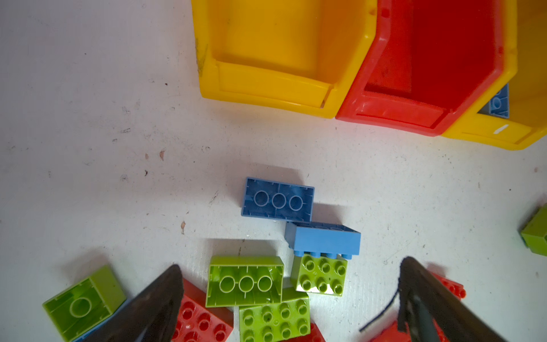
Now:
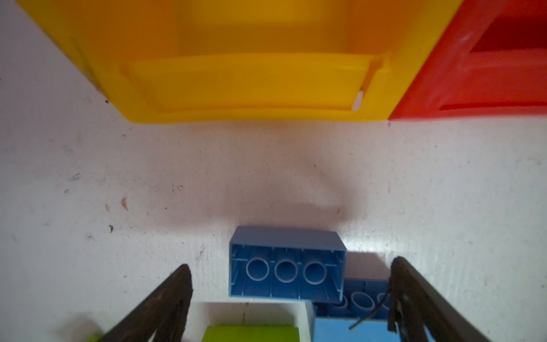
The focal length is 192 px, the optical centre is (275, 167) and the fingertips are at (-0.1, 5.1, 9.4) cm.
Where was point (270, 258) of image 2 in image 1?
[270, 191]
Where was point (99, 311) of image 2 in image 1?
[114, 246]
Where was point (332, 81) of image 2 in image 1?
[313, 91]
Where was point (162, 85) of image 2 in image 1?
[231, 77]
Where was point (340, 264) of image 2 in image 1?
[309, 198]
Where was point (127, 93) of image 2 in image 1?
[212, 76]
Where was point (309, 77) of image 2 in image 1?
[303, 88]
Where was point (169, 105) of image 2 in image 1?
[229, 88]
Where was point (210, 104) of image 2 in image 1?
[251, 92]
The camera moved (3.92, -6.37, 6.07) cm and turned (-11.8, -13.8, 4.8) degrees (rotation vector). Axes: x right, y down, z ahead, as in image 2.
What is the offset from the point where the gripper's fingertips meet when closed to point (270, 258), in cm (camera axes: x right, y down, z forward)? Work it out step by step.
Match in image 1: (270, 191)
Lens distortion: small
With the camera's turn undone = (270, 191) rotated by (11.8, 13.8, -4.8) degrees = (317, 150)
Parallax in y = 150 - 258 = -108 px
Pixels from centre = 150 - 167 = -17 px
Depth = (focal length · move down - pixels from centre · move ahead) / parallax = (192 · (-6.37) - (-17) · 6.07) / (-108) = (-1223.04 - (-103.19)) / (-108) = -1119.85 / (-108) = 10.4 cm
Right of the camera ≈ -0.2 cm
Down from the camera ≈ 4.6 cm
Offset = (right, down, depth) - fingertips = (-0.2, 4.6, 10.4) - (-0.1, 5.1, 9.4) = (-0.1, -0.5, 1.0) cm
Between the fingers? maybe
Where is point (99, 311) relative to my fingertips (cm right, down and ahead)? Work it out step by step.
Match in image 1: (114, 246)
Lens distortion: small
With the camera's turn undone = (114, 246) rotated by (11.8, 13.8, -4.8) degrees = (191, 204)
Parallax in y = 204 - 311 = -107 px
Pixels from centre = 204 - 167 = 37 px
Depth = (focal length · move down - pixels from centre · move ahead) / parallax = (192 · (-6.37) - 37 · 6.07) / (-107) = (-1223.04 - 224.59) / (-107) = -1447.63 / (-107) = 13.5 cm
Right of the camera ≈ -12.4 cm
Down from the camera ≈ 9.5 cm
Offset = (right, down, depth) - fingertips = (-12.4, 9.5, 13.5) - (-0.1, 5.1, 9.4) = (-12.3, 4.4, 4.1) cm
Between the fingers? no
